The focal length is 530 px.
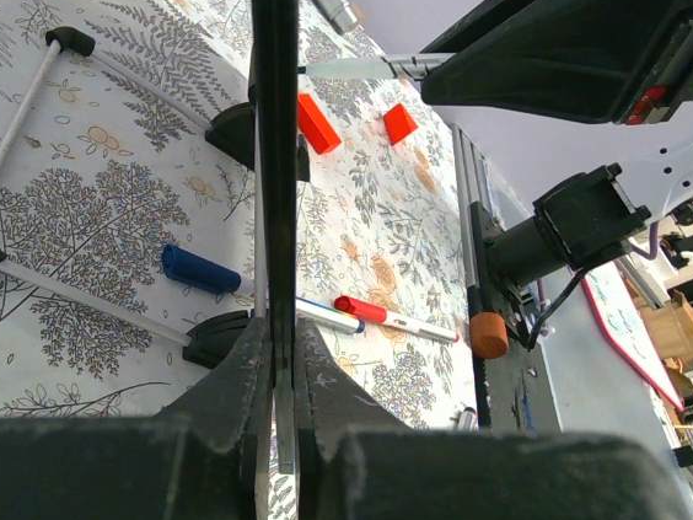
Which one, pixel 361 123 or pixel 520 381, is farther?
pixel 361 123

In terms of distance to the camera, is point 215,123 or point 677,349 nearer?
point 215,123

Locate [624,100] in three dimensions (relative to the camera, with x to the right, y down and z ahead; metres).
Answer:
(0.112, -0.065, 0.228)

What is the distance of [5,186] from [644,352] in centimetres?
110.2

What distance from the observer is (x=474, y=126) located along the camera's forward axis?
85.5 cm

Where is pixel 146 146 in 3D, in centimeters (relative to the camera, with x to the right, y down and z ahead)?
(-10.7, -6.1, 27.2)

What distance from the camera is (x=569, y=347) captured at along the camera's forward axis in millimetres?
697

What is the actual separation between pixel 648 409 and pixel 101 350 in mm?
886

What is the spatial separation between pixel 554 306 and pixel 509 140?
0.37 m

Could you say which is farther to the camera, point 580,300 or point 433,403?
point 580,300

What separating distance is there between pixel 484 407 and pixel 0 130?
0.38 metres

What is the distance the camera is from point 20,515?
0.03m

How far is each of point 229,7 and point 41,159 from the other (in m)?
0.28

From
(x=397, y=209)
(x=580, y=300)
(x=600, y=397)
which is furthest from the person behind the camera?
(x=580, y=300)

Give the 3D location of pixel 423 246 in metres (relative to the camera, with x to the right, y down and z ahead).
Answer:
(0.069, -0.013, 0.500)

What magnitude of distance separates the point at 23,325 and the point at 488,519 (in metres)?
0.19

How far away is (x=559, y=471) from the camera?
1.32 inches

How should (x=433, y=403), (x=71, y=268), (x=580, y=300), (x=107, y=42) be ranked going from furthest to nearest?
(x=580, y=300) → (x=433, y=403) → (x=107, y=42) → (x=71, y=268)

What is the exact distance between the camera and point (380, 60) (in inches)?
8.95

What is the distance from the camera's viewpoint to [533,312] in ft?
2.04

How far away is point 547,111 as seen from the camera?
23.7cm

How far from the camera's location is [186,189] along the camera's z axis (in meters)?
0.28

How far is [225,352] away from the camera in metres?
0.23
